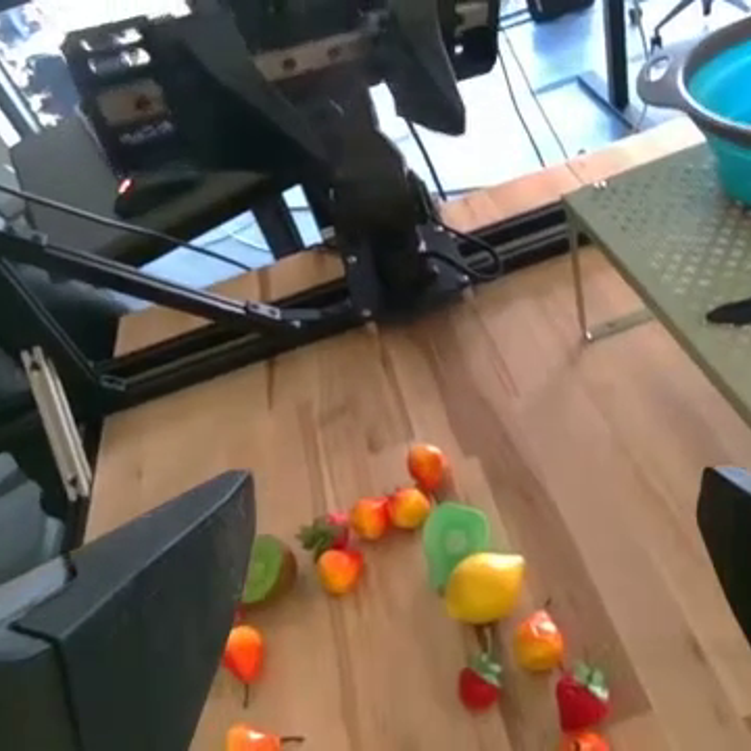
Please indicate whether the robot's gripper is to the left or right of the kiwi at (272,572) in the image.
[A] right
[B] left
[A]
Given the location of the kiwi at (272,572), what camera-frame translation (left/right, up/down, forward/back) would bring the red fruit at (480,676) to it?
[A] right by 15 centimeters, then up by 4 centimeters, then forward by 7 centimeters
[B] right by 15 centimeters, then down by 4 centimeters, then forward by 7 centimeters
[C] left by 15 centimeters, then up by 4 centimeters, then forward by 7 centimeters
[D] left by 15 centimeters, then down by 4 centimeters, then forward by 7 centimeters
[C]
